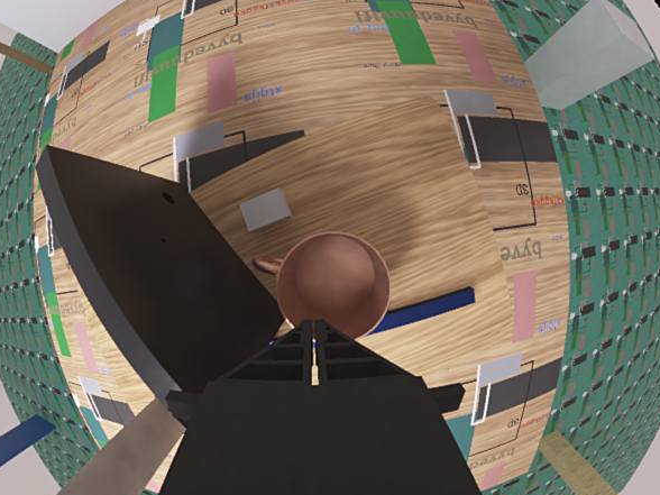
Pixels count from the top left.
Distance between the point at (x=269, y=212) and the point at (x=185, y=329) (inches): 6.6
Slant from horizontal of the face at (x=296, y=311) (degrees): 89
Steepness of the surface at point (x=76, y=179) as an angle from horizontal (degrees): 90
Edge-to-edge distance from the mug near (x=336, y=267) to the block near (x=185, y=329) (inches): 0.9
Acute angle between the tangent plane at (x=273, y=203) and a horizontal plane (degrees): 0
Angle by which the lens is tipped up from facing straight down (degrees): 3
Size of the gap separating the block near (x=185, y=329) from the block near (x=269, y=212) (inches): 1.3
